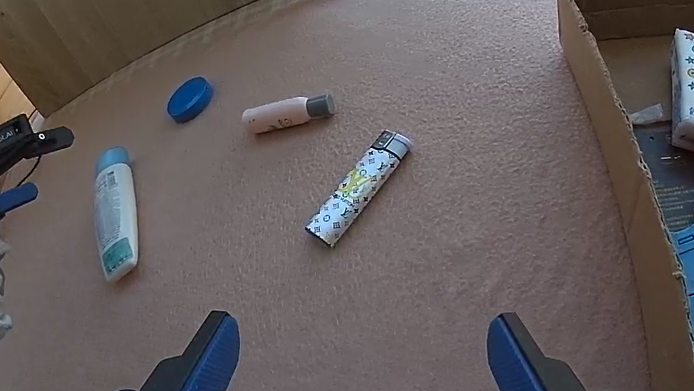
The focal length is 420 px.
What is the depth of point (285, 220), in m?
0.273
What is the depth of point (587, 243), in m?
0.195
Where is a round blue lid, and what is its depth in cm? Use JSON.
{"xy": [191, 96], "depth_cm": 37.2}
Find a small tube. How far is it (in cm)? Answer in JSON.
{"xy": [293, 111], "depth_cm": 29.9}
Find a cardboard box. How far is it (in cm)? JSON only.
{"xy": [621, 13], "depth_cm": 22.4}
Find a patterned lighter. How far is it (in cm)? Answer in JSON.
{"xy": [387, 151], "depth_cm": 25.6}
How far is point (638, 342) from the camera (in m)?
0.163
